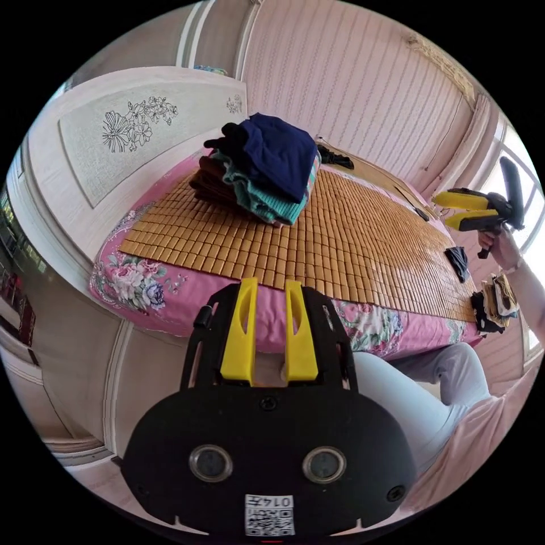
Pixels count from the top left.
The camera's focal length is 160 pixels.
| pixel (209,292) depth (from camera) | 0.34 meters |
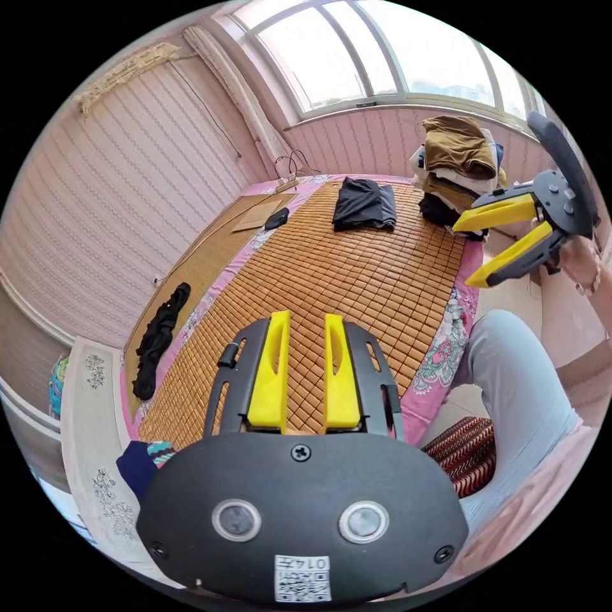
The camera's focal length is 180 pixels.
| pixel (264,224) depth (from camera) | 1.13 meters |
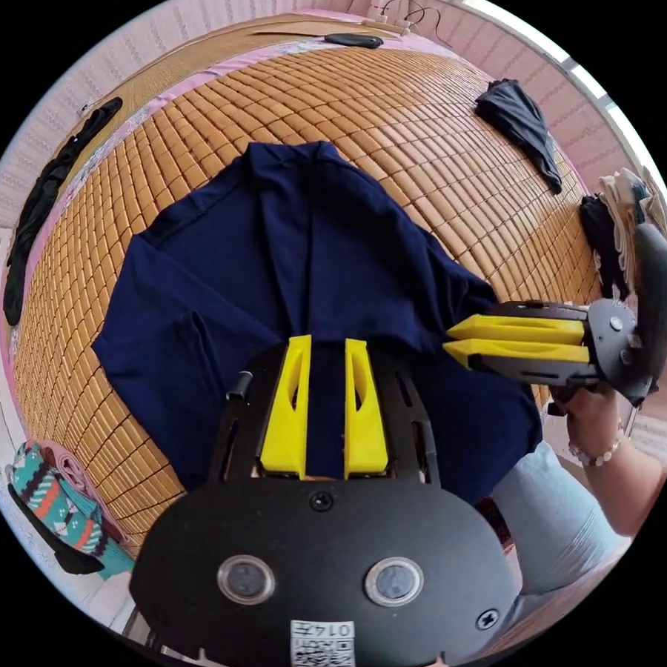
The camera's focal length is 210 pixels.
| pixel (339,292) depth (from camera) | 0.22 meters |
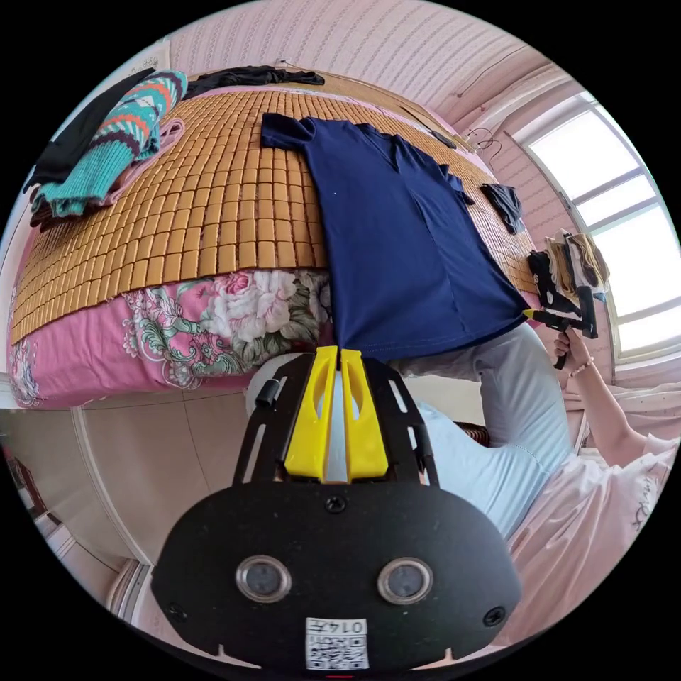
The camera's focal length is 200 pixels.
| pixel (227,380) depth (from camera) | 0.28 meters |
